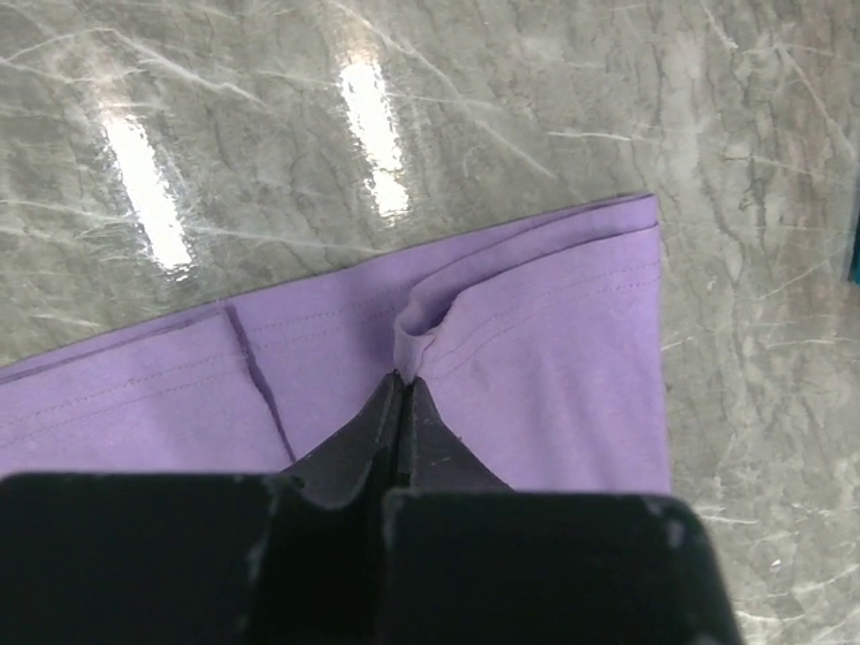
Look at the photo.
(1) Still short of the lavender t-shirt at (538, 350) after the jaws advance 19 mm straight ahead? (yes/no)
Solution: yes
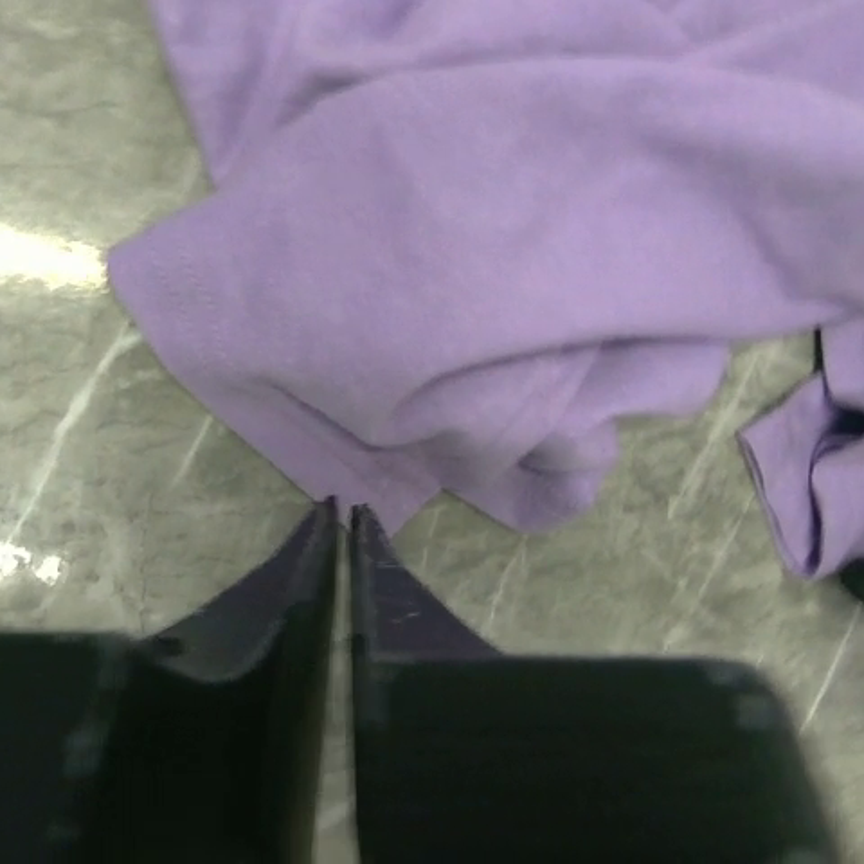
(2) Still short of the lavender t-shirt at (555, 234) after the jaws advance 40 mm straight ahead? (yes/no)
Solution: yes
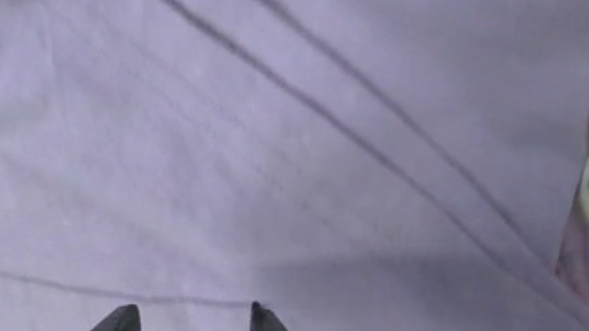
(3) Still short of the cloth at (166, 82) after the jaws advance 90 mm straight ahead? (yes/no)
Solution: no
